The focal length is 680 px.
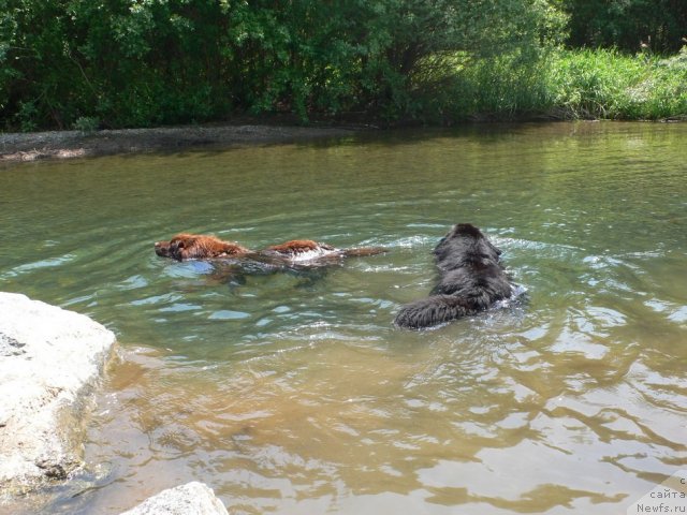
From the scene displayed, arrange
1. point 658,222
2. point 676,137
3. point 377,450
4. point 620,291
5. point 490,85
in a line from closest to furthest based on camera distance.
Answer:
point 377,450
point 620,291
point 658,222
point 676,137
point 490,85

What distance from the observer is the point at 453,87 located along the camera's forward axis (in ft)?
68.0

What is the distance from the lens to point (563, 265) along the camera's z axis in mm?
6828

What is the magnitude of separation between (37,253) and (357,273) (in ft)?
12.8

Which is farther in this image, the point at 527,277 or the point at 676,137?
the point at 676,137

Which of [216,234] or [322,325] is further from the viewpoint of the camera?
[216,234]

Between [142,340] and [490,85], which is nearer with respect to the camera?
[142,340]

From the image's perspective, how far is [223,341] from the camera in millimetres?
5332

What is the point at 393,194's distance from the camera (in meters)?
10.6

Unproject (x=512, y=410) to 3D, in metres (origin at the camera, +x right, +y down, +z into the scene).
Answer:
(1.01, 0.92, 4.07)

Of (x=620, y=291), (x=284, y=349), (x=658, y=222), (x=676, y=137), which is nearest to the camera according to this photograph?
(x=284, y=349)

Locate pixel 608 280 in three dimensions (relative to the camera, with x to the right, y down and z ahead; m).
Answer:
(2.46, 0.21, 6.30)

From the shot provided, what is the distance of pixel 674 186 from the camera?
10180 millimetres

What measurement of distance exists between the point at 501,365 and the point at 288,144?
13.5 meters

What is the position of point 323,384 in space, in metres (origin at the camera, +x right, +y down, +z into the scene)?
(-0.13, 0.85, 4.52)

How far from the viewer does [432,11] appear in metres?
18.9

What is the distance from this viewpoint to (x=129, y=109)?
19469mm

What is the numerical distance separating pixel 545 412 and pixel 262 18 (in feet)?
54.1

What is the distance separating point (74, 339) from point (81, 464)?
1307 mm

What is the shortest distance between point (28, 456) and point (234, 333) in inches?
83.3

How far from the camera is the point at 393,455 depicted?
3670 millimetres

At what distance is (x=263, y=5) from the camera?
1912 cm

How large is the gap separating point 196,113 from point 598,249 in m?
15.2
